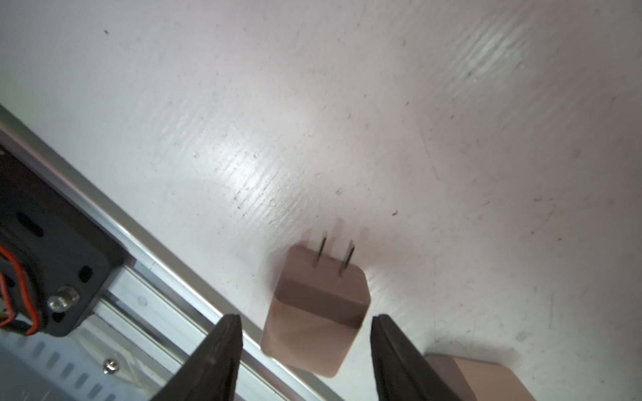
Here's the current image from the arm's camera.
Along the viewing direction, how far away is the point at (251,197) (centimetres)?
About 11.4 cm from the camera.
what is distance of the point at (167,117) to the camera
I need it in centimetres.
Approximately 10.7 cm.
What is the distance between the camera and the point at (486,195) (centimetres)?
I'd say 10.5 cm.
Which is further off, the point at (57,294) or the point at (431,127)?
I think the point at (57,294).
